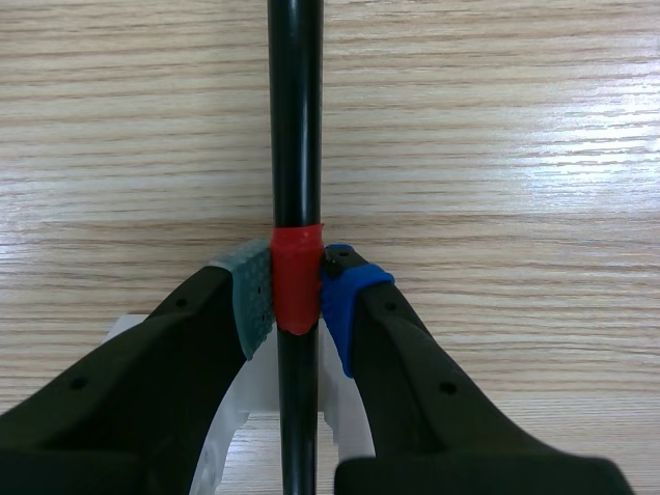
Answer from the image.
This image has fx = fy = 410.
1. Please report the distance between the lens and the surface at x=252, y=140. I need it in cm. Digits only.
12.1
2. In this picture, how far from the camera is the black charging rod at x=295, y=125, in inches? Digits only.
3.6
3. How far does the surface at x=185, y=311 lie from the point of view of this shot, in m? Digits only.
0.080
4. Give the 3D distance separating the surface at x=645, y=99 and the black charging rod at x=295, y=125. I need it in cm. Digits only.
10.2
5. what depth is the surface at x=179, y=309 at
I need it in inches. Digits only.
3.2
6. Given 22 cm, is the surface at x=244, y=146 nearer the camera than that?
yes
